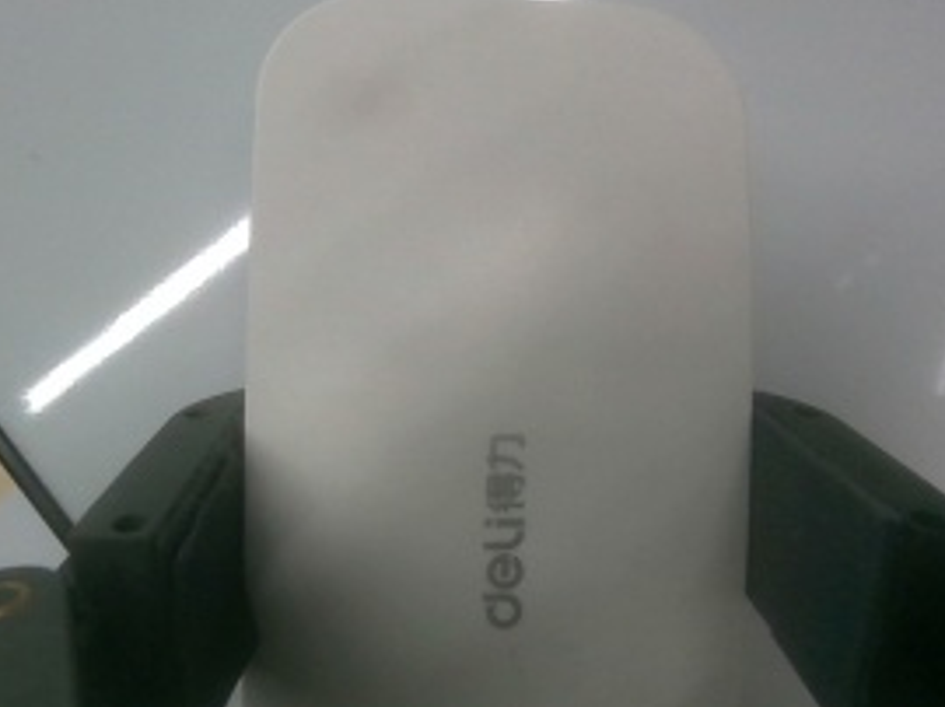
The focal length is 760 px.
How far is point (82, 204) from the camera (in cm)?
11.2
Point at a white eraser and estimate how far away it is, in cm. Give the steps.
Location: (498, 397)
Edge pixels: (250, 405), (747, 405)
Size in the image = 747 - 250 = 497 px
Real size ≈ 6.0 cm
Distance = focal length · real size / size in the image = 760 · 6.0 / 497 = 9.2 cm
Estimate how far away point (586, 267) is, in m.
0.092
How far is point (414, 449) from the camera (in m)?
0.090
